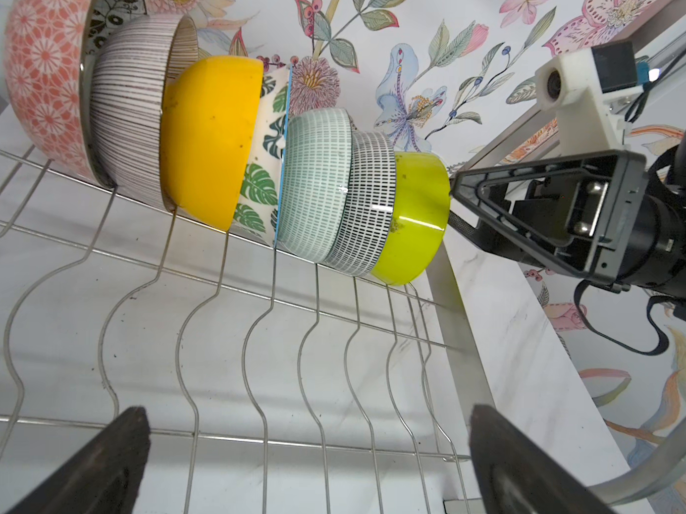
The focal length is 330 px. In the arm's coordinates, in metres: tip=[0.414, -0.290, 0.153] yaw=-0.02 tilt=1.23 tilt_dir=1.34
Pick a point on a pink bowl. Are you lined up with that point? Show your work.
Pink bowl: pixel (45, 66)
Where the gripper would land if lowered straight down: (182, 482)
Offset right in the picture ~ -0.125 m
Offset up in the picture ~ 0.135 m
Picture right, in the arm's axes = (cos(yaw), sin(yaw)) = (cos(-0.02), sin(-0.02)) = (1.000, -0.020)
Picture up, in the arm's axes = (-sin(yaw), cos(yaw)) = (0.020, 1.000)
Move = offset right * picture right + offset up * picture up = -0.125 * (1.000, -0.020) + 0.135 * (0.020, 1.000) = (-0.122, 0.138) m
New position = tip + move = (0.414, -0.290) + (-0.122, 0.138) = (0.292, -0.152) m
Distance to move = sqrt((-0.122)**2 + 0.138**2) = 0.184 m
Lined up (within 0.02 m)? 0.184 >= 0.02, so no
